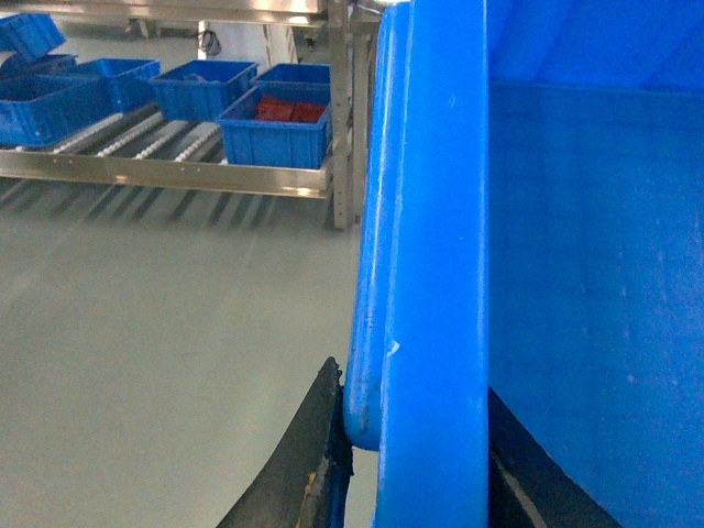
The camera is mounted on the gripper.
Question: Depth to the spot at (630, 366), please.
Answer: ~221 millimetres

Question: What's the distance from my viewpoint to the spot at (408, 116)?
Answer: ~77 millimetres

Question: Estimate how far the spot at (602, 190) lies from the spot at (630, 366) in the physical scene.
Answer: ~97 millimetres

